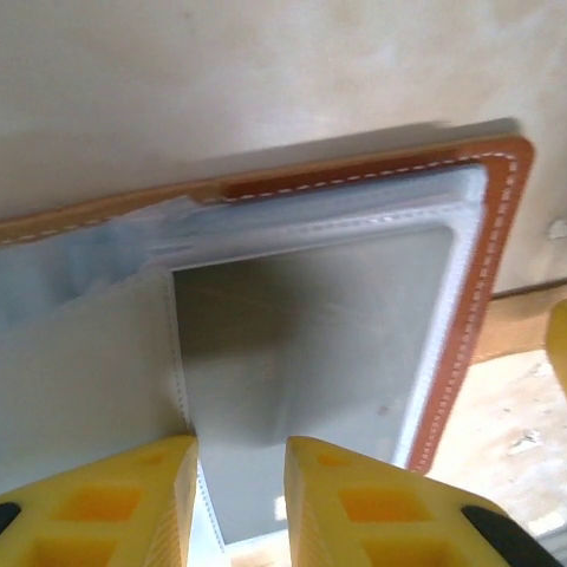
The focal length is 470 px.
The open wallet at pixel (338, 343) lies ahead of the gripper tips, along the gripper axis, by 1.1 centimetres.
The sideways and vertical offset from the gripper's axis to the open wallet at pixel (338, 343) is 2.0 centimetres right and 2.0 centimetres up.
